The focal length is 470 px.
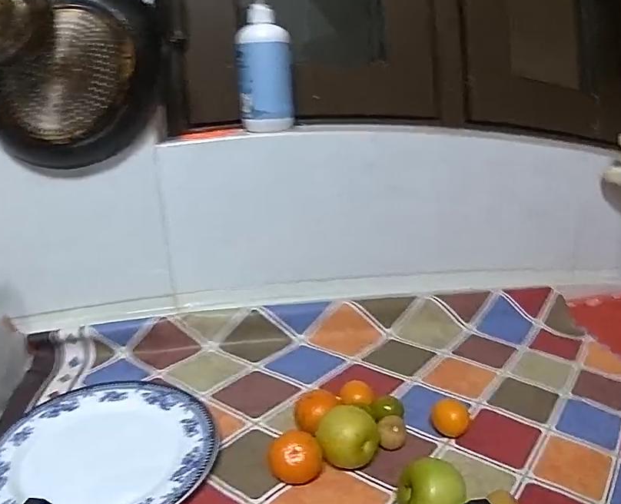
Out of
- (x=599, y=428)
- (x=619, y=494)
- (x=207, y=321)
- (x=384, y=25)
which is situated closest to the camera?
(x=619, y=494)

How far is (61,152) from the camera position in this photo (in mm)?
472

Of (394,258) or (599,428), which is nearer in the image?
(599,428)

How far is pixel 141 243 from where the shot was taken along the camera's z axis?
54.6 cm

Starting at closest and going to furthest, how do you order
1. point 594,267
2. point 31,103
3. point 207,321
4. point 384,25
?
point 31,103 < point 207,321 < point 384,25 < point 594,267

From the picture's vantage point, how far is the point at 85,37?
0.427 metres

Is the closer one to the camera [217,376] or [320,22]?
[217,376]

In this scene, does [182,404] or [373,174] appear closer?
[182,404]

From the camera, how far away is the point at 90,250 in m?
0.535

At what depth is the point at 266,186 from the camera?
556 mm

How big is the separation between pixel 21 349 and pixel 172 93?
1.230 ft

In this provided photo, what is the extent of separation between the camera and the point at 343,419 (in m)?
0.342

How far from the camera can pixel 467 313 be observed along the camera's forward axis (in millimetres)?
595

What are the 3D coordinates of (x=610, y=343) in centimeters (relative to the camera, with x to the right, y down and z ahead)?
(41.9, 9.8, 55.4)

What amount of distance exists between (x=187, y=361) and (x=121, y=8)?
1.350 ft

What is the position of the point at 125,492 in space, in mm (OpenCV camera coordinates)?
(-142, 182, 309)

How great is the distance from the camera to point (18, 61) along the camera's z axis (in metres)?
0.412

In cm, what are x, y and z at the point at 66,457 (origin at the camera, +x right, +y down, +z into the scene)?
(-21.6, 17.4, 34.8)

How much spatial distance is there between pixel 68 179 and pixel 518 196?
1.902 ft

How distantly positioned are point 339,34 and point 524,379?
48.7 cm

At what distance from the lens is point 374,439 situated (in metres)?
0.342

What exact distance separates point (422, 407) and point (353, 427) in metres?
0.118

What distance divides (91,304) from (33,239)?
0.115 metres
